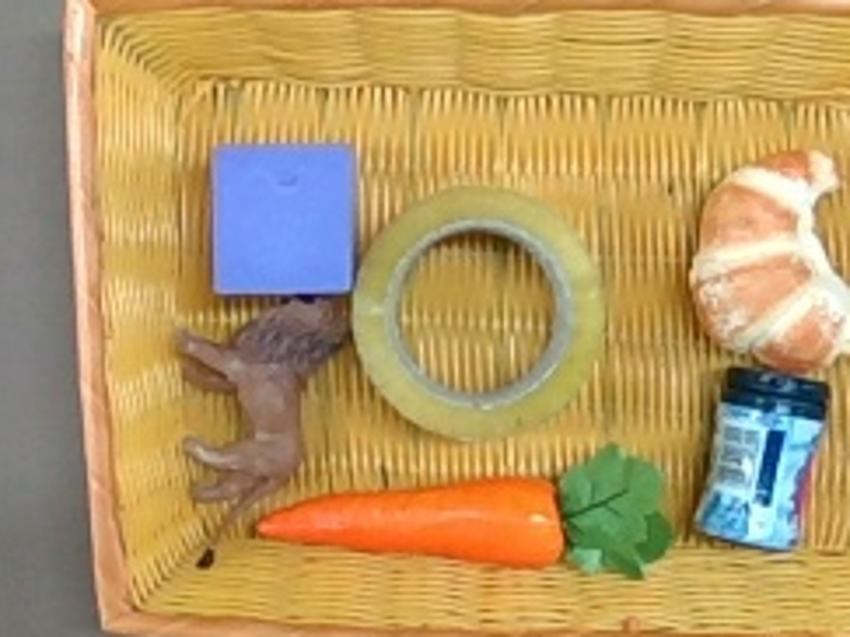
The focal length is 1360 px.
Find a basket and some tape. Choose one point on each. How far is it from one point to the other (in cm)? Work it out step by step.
Basket: pixel (610, 103), depth ≈ 62.4 cm
Tape: pixel (491, 211), depth ≈ 61.4 cm
Offset in the image plane ≈ 7.6 cm
Depth offset = 62.4 − 61.4 = 1.0 cm
Total distance = √(offset in the image plane² + depth offset²) = √(7.6² + 1.0²) = 7.7 cm
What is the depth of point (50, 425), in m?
0.652
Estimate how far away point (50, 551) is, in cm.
65.8
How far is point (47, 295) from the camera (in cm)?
64.5
